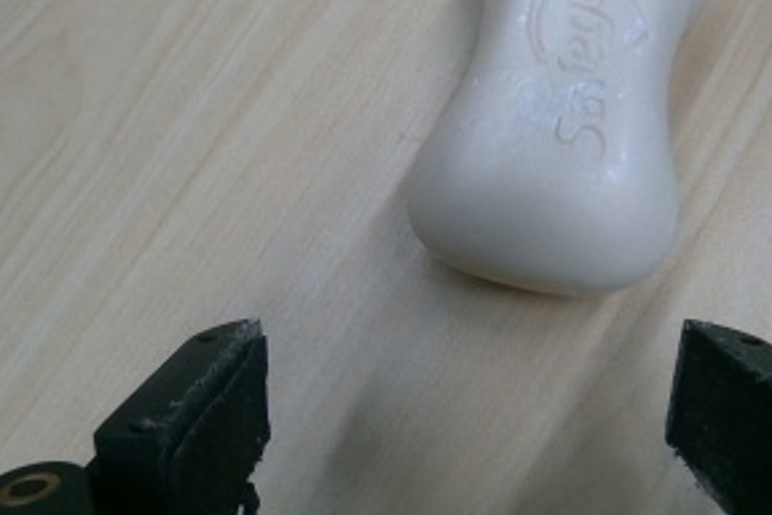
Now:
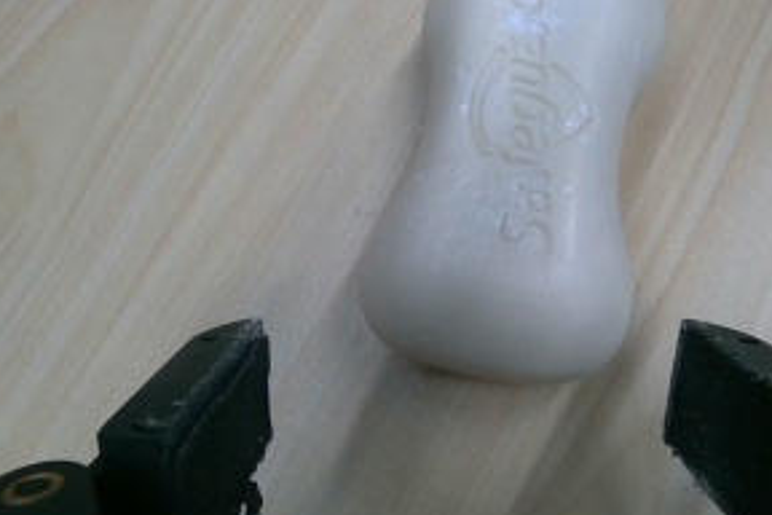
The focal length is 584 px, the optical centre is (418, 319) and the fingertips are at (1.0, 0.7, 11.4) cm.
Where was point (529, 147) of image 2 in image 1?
[585, 56]
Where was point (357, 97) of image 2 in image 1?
[406, 29]
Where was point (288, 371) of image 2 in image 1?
[325, 286]
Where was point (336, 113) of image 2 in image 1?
[384, 43]
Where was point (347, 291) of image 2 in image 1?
[390, 209]
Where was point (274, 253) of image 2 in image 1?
[318, 172]
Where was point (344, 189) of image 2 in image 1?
[389, 114]
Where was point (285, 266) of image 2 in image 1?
[328, 184]
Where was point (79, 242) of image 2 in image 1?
[123, 156]
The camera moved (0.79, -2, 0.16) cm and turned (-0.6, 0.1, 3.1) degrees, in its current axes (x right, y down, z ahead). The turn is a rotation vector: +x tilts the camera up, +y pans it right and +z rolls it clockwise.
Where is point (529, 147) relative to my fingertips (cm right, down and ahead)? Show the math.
Match in image 1: (585, 56)
Lens distortion: small
Without the rotation = (585, 56) rotated by (0.6, -0.1, -3.1) degrees = (570, 40)
Shift in y = 40 - 147 = -107 px
Pixels from centre = 40 - 319 = -279 px
Depth = (focal length * move down - pixels from centre * move ahead) / shift = (584 * (-2) - (-279) * 0.16) / (-107) = (-1168 - (-44.64)) / (-107) = -1123.36 / (-107) = 10.5 cm
Right of the camera = (x - centre x) * depth / focal length = (529 - 418) * 10.5 / 584 = 2.0 cm
Down from the camera = (y - centre y) * depth / focal length = (147 - 319) * 10.5 / 584 = -3.1 cm
From the fingertips = (right, down, depth) - fingertips = (2.0, -3.1, 10.5) - (1.0, 0.7, 11.4) = (1.0, -3.8, -0.9) cm
Between the fingers? no
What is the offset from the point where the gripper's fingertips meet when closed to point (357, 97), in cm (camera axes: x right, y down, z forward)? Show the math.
Match in image 1: (406, 29)
Lens distortion: small
Without the rotation = (406, 29) rotated by (0.6, -0.1, -3.1) degrees = (389, 22)
Shift in y = 22 - 97 = -75 px
Pixels from centre = 22 - 319 = -297 px
Depth = (focal length * move down - pixels from centre * move ahead) / shift = (584 * (-2) - (-297) * 0.16) / (-75) = (-1168 - (-47.52)) / (-75) = -1120.48 / (-75) = 14.9 cm
Right of the camera = (x - centre x) * depth / focal length = (357 - 418) * 14.9 / 584 = -1.6 cm
Down from the camera = (y - centre y) * depth / focal length = (97 - 319) * 14.9 / 584 = -5.7 cm
From the fingertips = (right, down, depth) - fingertips = (-1.6, -5.7, 14.9) - (1.0, 0.7, 11.4) = (-2.6, -6.4, 3.5) cm
Between the fingers? no
